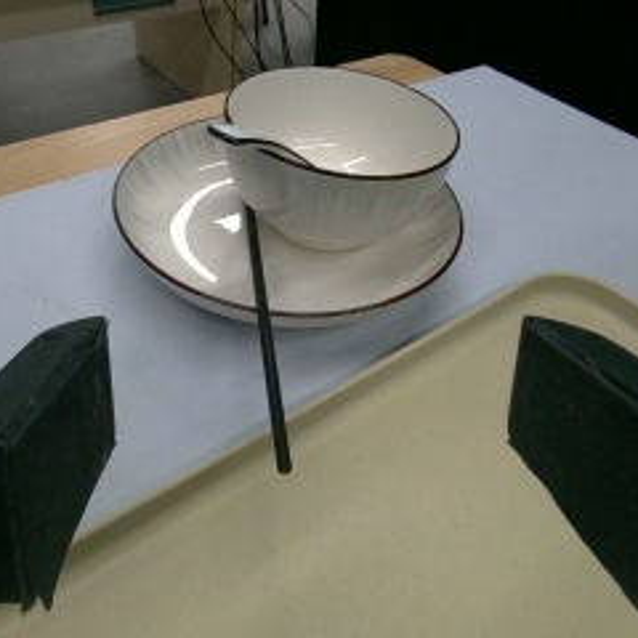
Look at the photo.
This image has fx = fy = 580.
After a pan to centre the plate near (176, 200) that stops halfway, on which side of centre does the plate near (176, 200) remain, left or right?
(1) right
(2) left
-> 2
If the image were mistakenly rotated a full 360 degrees, which side of centre would the plate near (176, 200) land on, left or right?
(1) right
(2) left
-> 2
